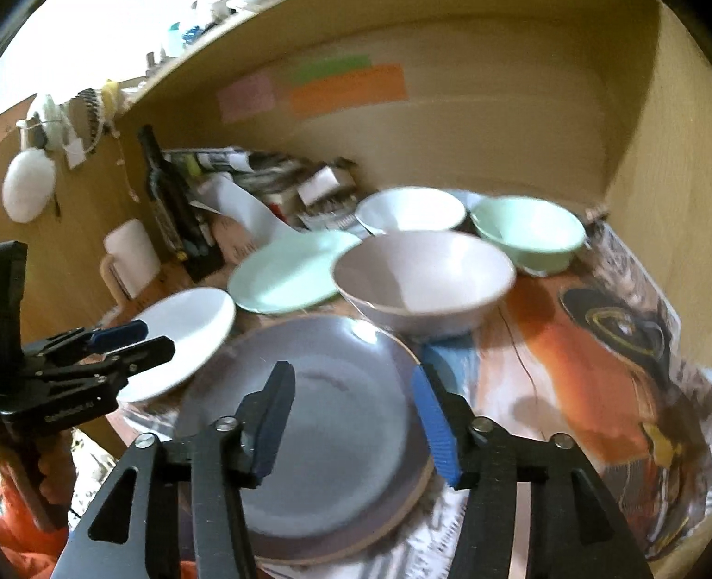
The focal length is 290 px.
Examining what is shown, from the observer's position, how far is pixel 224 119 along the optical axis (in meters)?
0.476

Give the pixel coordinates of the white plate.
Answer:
(184, 336)

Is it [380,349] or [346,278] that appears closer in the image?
[380,349]

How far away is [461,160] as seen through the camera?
15.34 inches

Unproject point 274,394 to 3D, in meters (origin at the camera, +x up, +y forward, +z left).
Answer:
(-0.035, 0.088, 0.027)

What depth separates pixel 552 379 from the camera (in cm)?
16.3

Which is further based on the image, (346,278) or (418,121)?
(418,121)

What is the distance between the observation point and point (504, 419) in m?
0.153

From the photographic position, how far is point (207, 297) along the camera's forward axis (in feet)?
1.092

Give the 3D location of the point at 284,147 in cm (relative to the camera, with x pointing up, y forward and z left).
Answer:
(27.0, 48.1, 13.4)

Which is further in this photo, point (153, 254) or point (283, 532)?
point (153, 254)

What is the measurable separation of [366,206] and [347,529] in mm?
377

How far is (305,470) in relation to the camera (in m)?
0.153

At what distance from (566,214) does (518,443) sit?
0.346 metres

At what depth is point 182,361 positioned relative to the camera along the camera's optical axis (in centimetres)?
26.1

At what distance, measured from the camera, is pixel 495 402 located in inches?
6.53

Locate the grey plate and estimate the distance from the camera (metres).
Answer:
(314,433), 0.176 metres

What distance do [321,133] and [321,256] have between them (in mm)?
234

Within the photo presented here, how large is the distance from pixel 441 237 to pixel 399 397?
0.588 ft
